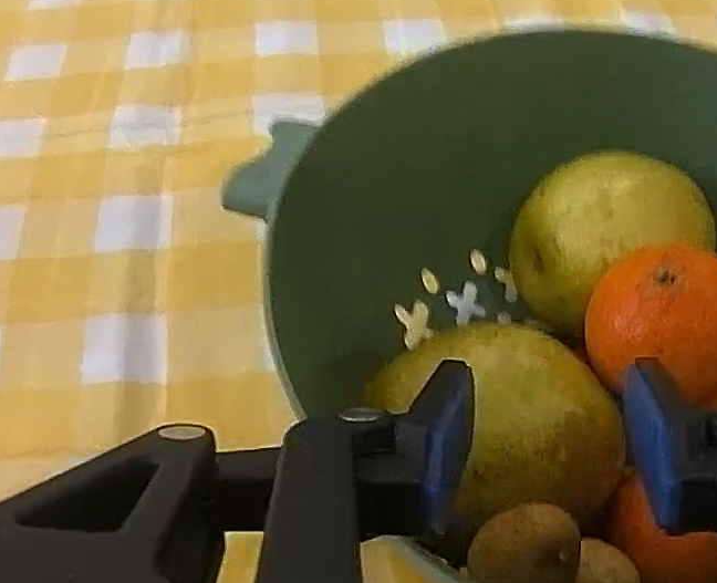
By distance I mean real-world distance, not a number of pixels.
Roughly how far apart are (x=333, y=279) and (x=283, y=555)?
0.142m

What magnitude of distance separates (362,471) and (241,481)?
0.016 meters

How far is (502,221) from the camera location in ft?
0.899

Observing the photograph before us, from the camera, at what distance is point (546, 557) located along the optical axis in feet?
0.509

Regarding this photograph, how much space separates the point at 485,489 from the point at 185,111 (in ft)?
0.742

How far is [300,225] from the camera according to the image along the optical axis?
0.204m

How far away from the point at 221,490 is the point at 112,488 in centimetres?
1.5

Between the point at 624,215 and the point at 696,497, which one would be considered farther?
the point at 624,215

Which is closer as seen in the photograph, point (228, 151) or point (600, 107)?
point (600, 107)

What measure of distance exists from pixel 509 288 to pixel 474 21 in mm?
169

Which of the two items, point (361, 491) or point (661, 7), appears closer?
point (361, 491)

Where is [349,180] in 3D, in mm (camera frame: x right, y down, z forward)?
(-3, -30, 224)

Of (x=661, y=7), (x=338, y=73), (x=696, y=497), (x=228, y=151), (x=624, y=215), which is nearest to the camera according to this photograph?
(x=696, y=497)

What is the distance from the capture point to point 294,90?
0.350 metres

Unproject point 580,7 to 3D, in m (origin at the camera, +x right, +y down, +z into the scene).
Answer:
(0.112, -0.147, 0.397)

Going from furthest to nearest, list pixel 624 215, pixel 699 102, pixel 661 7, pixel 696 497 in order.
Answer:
pixel 661 7 → pixel 699 102 → pixel 624 215 → pixel 696 497

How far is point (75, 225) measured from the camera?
0.302m

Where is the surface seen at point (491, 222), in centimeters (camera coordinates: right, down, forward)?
(4.4, -2.3, 27.3)

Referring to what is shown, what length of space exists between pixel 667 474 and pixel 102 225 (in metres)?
0.247

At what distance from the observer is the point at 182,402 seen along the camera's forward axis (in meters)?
0.255

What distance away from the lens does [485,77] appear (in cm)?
24.5

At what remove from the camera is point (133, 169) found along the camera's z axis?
32.0cm

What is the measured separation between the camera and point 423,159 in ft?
0.805
